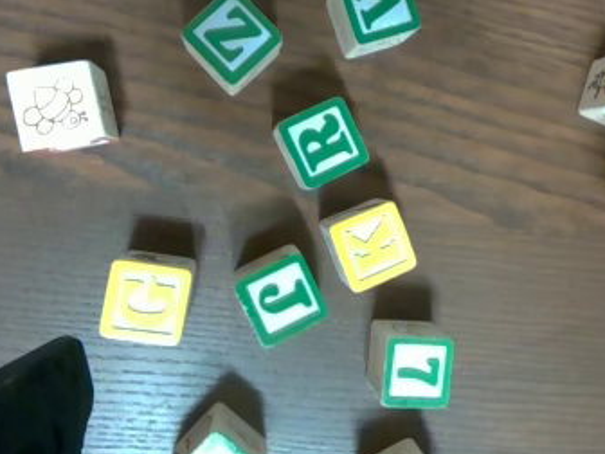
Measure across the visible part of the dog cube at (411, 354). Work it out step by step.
Real size ≈ 3.5 cm
Edge pixels: (407, 407), (414, 323)
Size in pixels = √((414 − 407)² + (407 − 323)²) = 84 px
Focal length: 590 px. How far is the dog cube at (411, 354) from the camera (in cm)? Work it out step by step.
Distance = focal length × real size ÷ size in pixels = 590 × 3.5 ÷ 84 = 24.6 cm
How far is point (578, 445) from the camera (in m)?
0.297
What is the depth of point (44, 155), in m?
0.245
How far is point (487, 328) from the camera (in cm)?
28.7
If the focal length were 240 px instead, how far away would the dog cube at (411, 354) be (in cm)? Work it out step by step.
Distance = focal length × real size ÷ size in pixels = 240 × 3.5 ÷ 84 = 10.0 cm
